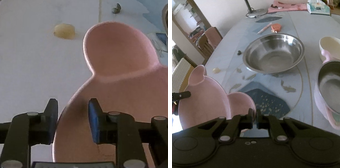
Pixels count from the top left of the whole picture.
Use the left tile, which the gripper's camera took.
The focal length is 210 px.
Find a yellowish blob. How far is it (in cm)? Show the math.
Location: (65, 31)
Edges: (53, 29), (75, 33)
Size in the image = sqrt((75 - 53)^2 + (33 - 29)^2) = 22 px
Actual size: about 3.8 cm
Depth = focal length * actual size / size in the image = 210 * 3.8 / 22 = 36.3 cm
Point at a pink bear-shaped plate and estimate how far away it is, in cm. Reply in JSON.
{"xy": [145, 91], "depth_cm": 18.3}
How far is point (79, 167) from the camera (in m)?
0.059
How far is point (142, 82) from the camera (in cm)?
18.4
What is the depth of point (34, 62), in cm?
31.0
